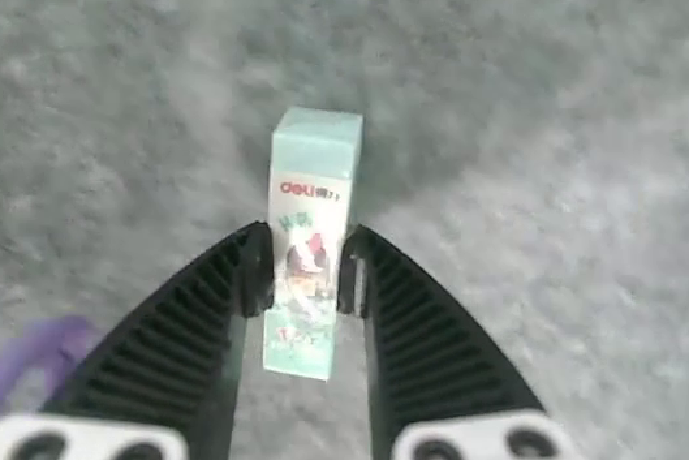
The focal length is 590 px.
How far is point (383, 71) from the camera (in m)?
0.120
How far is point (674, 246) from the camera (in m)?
0.136
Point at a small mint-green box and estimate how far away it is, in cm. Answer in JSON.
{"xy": [317, 143], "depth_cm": 10.9}
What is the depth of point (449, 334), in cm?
9.6
